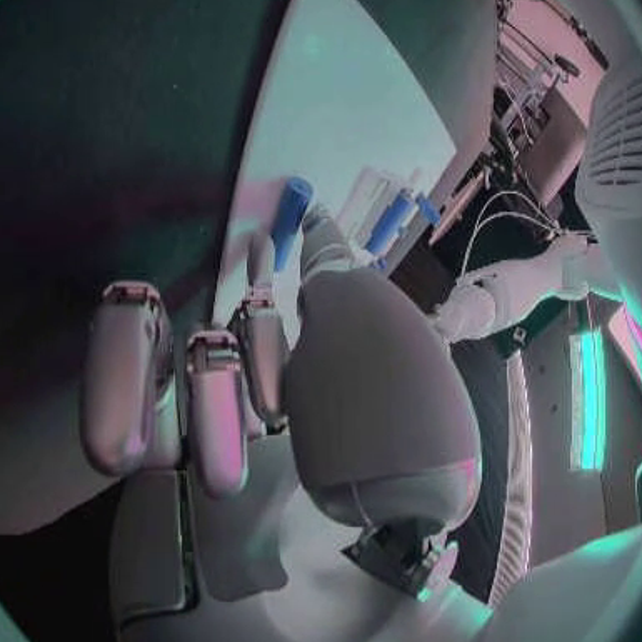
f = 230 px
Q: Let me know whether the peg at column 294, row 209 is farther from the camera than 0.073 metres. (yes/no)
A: Yes.
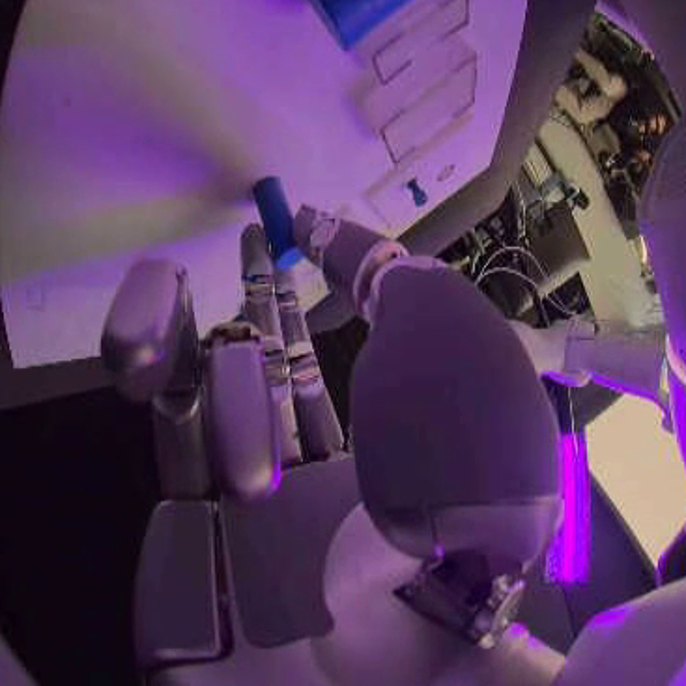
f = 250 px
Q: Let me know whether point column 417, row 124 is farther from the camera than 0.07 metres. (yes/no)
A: Yes.
